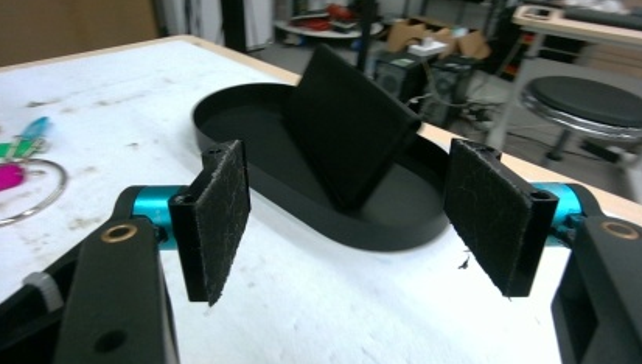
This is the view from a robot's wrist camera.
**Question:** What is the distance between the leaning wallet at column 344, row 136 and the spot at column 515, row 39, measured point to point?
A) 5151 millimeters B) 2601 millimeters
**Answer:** B)

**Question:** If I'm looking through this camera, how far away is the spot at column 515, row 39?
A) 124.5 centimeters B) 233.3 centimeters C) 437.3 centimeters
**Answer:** B)

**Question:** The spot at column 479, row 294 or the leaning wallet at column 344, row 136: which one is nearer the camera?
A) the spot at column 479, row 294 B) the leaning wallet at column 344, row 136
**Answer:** A)

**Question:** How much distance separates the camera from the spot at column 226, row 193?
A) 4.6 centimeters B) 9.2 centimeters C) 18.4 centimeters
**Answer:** B)

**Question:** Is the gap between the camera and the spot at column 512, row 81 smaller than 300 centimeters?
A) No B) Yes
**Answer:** B)

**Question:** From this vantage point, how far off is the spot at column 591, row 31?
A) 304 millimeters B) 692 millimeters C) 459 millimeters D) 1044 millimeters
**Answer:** D)

